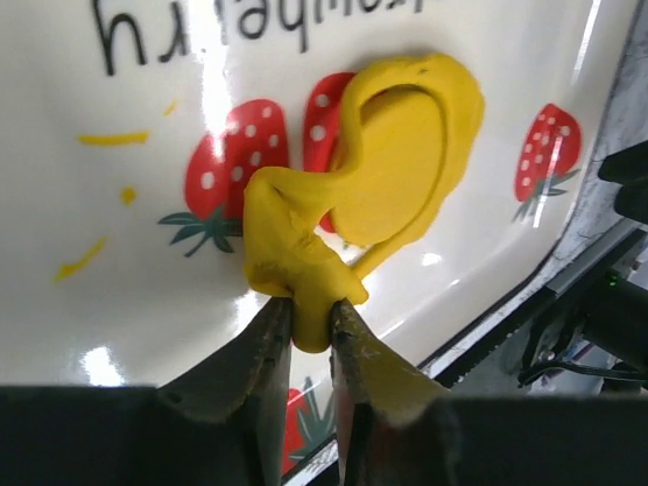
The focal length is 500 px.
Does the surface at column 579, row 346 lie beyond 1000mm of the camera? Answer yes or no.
No
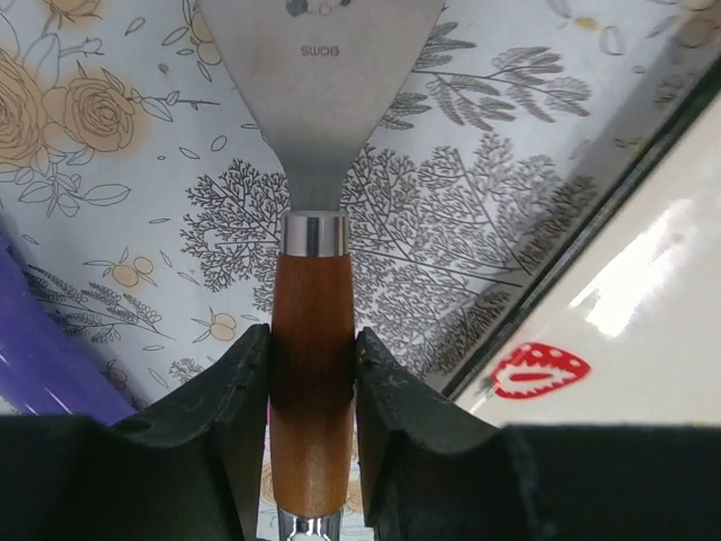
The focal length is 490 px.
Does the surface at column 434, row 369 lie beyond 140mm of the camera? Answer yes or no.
Yes
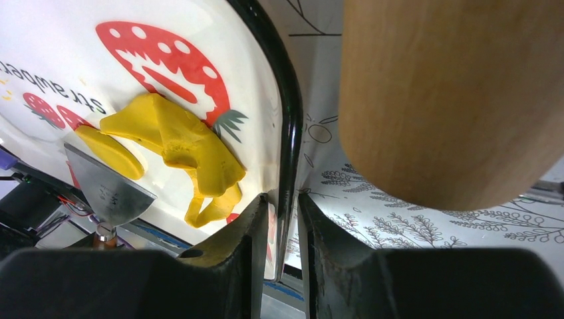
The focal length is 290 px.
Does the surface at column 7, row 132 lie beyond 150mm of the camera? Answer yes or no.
Yes
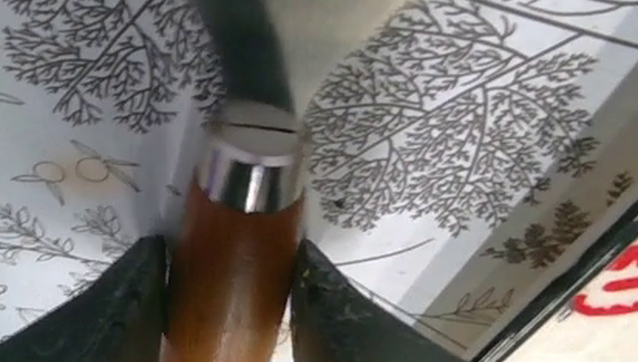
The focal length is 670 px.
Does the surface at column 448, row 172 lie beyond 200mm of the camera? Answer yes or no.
No
